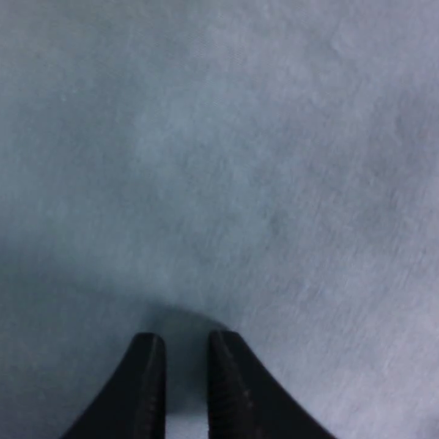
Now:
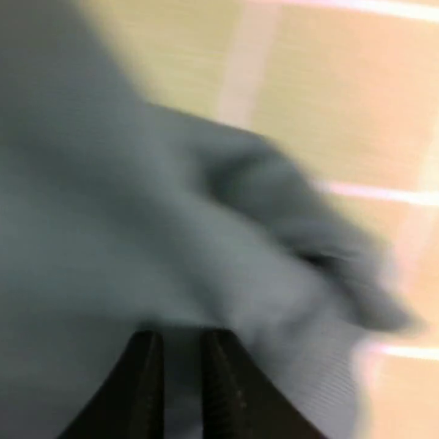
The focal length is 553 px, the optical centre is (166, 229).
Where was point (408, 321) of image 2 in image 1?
out of view
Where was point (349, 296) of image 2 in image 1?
out of view
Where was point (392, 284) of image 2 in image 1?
out of view
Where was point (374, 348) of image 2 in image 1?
out of view
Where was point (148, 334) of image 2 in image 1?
on the gripper
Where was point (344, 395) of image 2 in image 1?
out of view
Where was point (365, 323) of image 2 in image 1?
out of view
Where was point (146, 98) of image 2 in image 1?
out of view
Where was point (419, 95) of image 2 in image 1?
out of view
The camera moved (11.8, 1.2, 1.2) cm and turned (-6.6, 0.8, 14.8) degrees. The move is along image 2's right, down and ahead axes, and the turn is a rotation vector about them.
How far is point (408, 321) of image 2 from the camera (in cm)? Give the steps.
Match in image 1: out of view, so can't triangulate
Depth: about 13.7 cm
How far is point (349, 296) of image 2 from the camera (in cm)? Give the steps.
Match in image 1: out of view, so can't triangulate
Depth: about 13.9 cm
